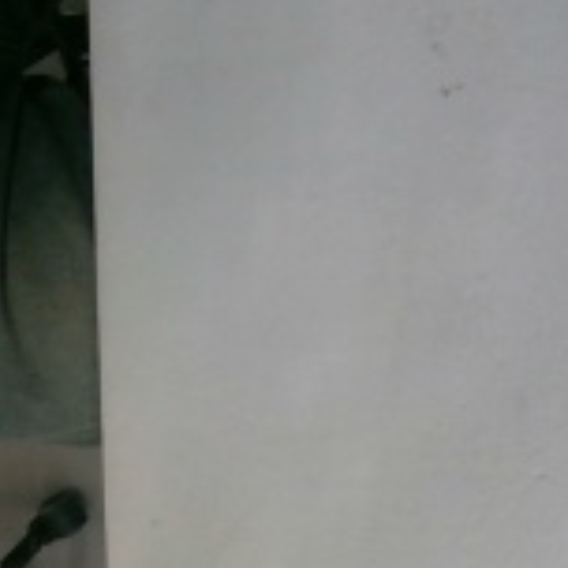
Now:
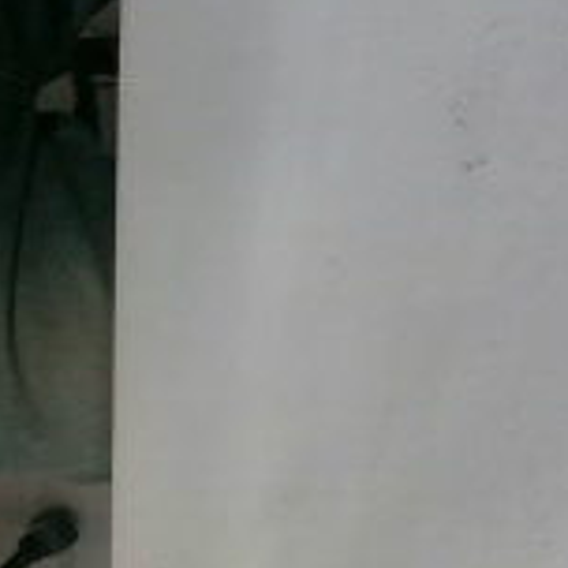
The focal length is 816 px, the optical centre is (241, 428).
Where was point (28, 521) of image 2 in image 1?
[37, 505]
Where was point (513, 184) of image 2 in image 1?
[493, 109]
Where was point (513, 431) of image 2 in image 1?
[503, 362]
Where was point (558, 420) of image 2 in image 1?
[548, 349]
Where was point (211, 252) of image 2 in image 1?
[190, 191]
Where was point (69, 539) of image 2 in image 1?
[79, 522]
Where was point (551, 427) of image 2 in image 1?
[541, 357]
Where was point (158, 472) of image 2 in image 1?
[148, 418]
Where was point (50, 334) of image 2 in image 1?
[40, 293]
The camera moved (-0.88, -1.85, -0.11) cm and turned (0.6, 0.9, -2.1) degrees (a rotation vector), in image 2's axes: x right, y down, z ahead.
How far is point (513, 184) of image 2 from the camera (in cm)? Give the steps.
Same point in image 1: (493, 109)
Lens distortion: small
With the camera's turn undone = (493, 109) rotated by (-0.6, -0.9, 2.1) degrees = (489, 129)
Parallax in y = 129 − 184 = -55 px
Pixels from centre = 129 − 428 = -299 px
Depth = (focal length × move down − pixels from centre × move ahead) / parallax = (816 × (-1.85) − (-299) × (-0.11)) / (-55) = (-1509.6 − 32.89) / (-55) = -1542.49 / (-55) = 28.0 cm
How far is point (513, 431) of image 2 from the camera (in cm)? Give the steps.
Same point in image 1: (503, 362)
Lens distortion: small
With the camera's turn undone = (503, 362) rotated by (-0.6, -0.9, 2.1) degrees = (491, 380)
Parallax in y = 380 − 431 = -51 px
Pixels from centre = 380 − 428 = -48 px
Depth = (focal length × move down − pixels from centre × move ahead) / parallax = (816 × (-1.85) − (-48) × (-0.11)) / (-51) = (-1509.6 − 5.28) / (-51) = -1514.88 / (-51) = 29.7 cm
